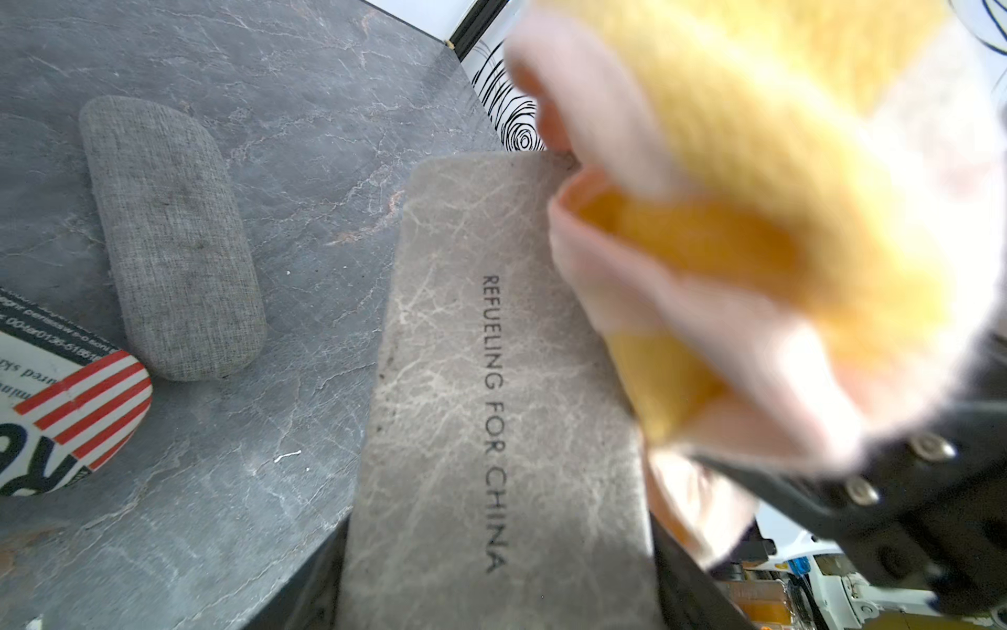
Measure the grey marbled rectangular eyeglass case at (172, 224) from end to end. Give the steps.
Actual size ≈ 15.9 cm
Edges: (143, 100), (208, 378)
Apparent size = sqrt((208 - 143)^2 + (378 - 100)^2) = 285 px
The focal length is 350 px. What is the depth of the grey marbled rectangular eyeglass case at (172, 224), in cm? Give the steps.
Distance = focal length * actual size / apparent size = 350 * 15.9 / 285 = 19.5 cm
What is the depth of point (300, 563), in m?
0.204
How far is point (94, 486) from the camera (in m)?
0.160
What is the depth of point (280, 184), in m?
0.288
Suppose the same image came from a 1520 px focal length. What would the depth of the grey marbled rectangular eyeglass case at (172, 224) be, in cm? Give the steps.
Distance = focal length * actual size / apparent size = 1520 * 15.9 / 285 = 84.8 cm
